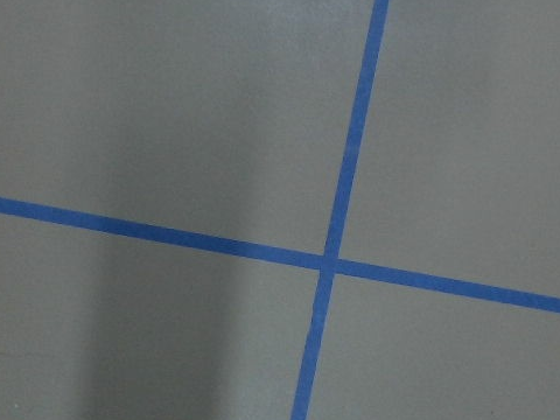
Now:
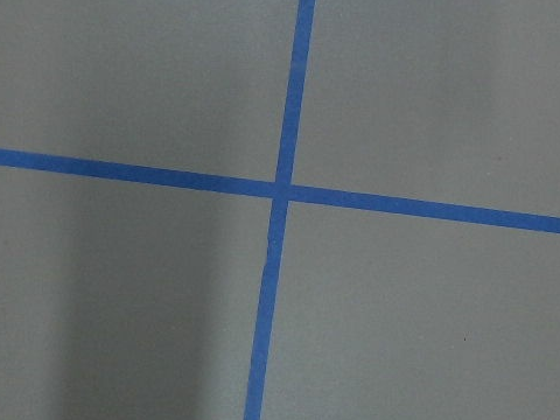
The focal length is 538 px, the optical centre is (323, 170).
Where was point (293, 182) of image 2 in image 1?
[340, 256]
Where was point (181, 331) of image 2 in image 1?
[226, 391]
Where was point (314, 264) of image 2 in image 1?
[355, 334]
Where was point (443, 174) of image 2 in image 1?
[480, 256]
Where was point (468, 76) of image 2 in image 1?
[508, 166]
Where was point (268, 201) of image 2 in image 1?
[316, 272]
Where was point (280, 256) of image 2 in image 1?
[323, 324]
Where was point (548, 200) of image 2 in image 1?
out of view
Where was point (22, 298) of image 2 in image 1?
[80, 350]
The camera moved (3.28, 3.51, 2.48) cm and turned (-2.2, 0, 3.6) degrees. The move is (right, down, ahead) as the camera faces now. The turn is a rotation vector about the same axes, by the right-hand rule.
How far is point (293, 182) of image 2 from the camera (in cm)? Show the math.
Match in image 1: (340, 256)
Lens distortion: small
Without the rotation = (340, 256) rotated by (2.2, 0, -3.6) degrees = (345, 234)
Disparity in x = 345 - 293 = 52 px
Pixels from centre = 345 - 323 = 22 px
Depth = (focal length * move right - pixels from centre * move ahead) / disparity = (538 * 3.28 - 22 * 2.48) / 52 = (1764.64 - 54.56) / 52 = 1710.08 / 52 = 32.9 cm
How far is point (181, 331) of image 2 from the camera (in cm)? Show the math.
Match in image 1: (226, 391)
Lens distortion: small
Without the rotation = (226, 391) rotated by (2.2, 0, -3.6) degrees = (241, 373)
Disparity in x = 241 - 181 = 60 px
Pixels from centre = 241 - 323 = -82 px
Depth = (focal length * move right - pixels from centre * move ahead) / disparity = (538 * 3.28 - (-82) * 2.48) / 60 = (1764.64 - (-203.36)) / 60 = 1968 / 60 = 32.8 cm
